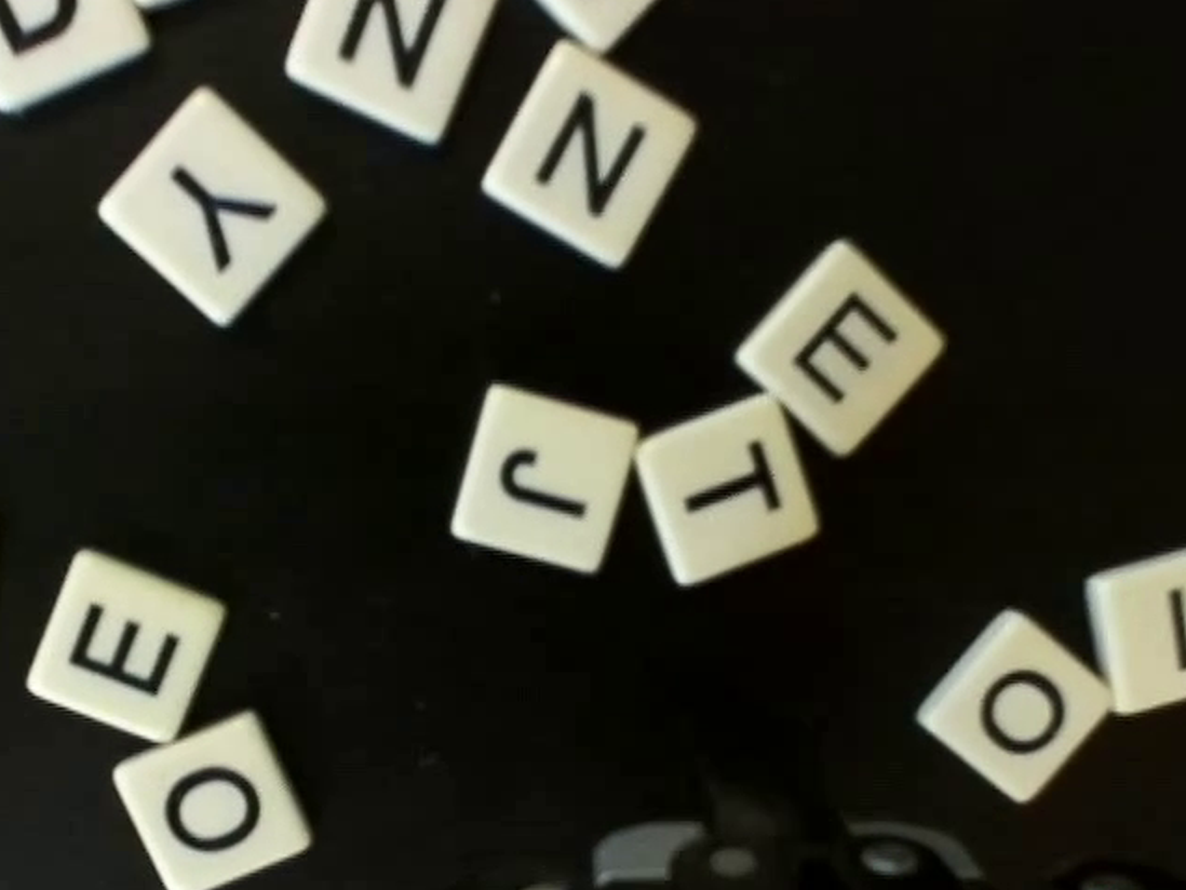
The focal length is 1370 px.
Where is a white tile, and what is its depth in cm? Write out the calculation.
Location: (598, 140)
Opposite edges: (546, 230), (632, 79)
Apparent size = √((632 - 546)² + (230 - 79)²) = 174 px
Real size ≈ 1.9 cm
Depth = focal length × real size / apparent size = 1370 × 1.9 / 174 = 15.0 cm
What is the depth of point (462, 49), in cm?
15.2
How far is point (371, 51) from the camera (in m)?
0.152
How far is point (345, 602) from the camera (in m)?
0.167
